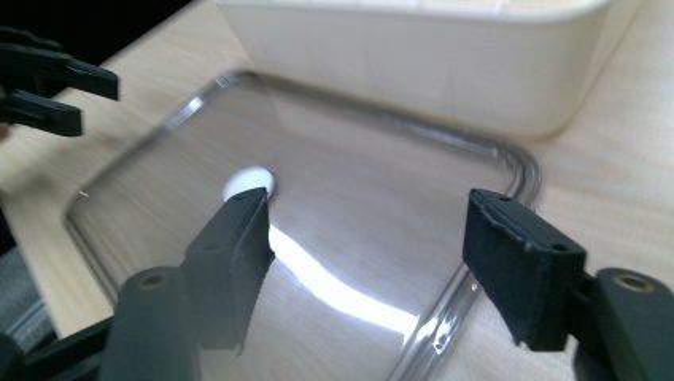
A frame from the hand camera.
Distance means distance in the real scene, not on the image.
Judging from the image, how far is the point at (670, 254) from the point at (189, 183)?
27.9 cm

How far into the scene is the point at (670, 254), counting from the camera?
13.9 cm

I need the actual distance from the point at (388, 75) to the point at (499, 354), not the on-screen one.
16.5 cm

